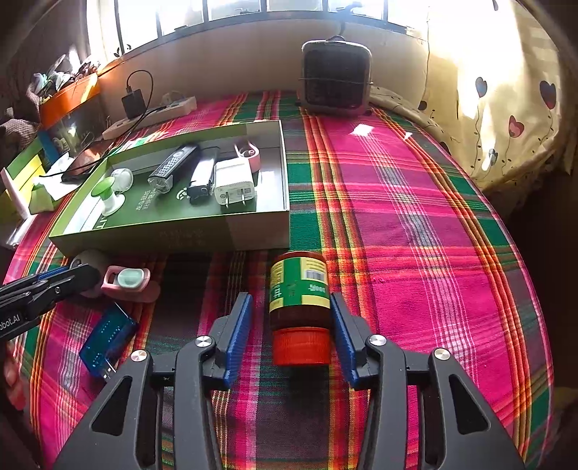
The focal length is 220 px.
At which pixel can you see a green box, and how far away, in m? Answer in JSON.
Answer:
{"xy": [173, 235], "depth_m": 0.135}

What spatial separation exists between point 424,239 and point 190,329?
0.598 feet

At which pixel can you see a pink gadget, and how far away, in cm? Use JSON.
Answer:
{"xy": [126, 282], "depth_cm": 11.4}

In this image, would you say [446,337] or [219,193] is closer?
[446,337]

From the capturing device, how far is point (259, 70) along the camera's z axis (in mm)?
410

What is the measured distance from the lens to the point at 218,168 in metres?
0.18

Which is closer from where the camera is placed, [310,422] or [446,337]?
[310,422]

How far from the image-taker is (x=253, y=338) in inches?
4.60

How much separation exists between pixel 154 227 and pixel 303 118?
28.4 cm

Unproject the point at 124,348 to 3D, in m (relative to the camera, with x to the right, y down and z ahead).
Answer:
(-0.109, 0.070, 0.106)

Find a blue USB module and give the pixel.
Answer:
(105,344)

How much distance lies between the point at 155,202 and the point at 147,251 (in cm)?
6.9

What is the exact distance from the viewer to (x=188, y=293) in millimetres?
135

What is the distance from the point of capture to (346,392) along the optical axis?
9.4 centimetres

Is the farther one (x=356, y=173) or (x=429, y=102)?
(x=429, y=102)

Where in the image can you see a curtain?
[506,90]

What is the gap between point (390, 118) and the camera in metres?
0.34

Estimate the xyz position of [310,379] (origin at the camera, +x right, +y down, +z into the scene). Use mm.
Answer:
(12, 72, 101)

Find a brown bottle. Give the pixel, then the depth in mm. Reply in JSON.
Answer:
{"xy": [300, 293], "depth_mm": 101}

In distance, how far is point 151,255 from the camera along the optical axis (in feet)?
0.50

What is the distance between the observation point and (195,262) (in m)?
0.15

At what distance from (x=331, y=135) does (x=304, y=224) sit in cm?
17.0

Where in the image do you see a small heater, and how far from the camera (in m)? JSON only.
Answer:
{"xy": [336, 81], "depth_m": 0.275}
